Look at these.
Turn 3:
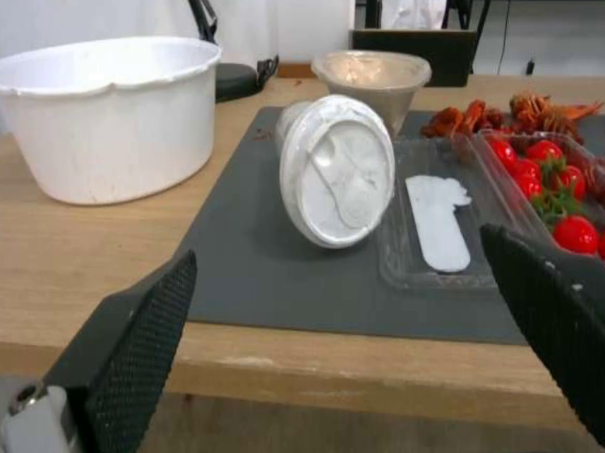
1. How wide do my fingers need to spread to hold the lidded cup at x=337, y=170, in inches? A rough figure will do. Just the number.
3
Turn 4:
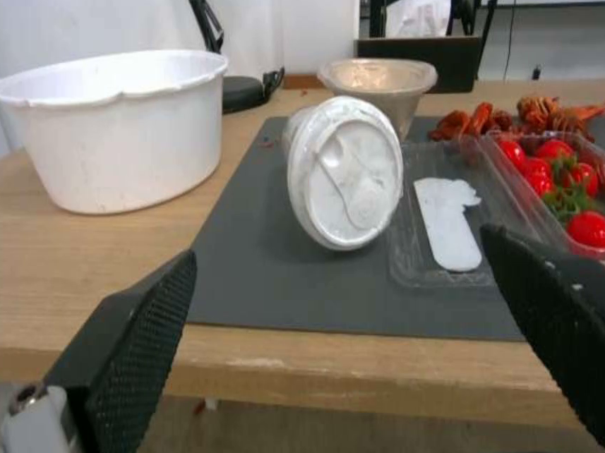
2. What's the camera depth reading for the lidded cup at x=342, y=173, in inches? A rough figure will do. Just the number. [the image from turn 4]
10
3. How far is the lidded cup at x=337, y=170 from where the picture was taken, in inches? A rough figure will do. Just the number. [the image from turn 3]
10
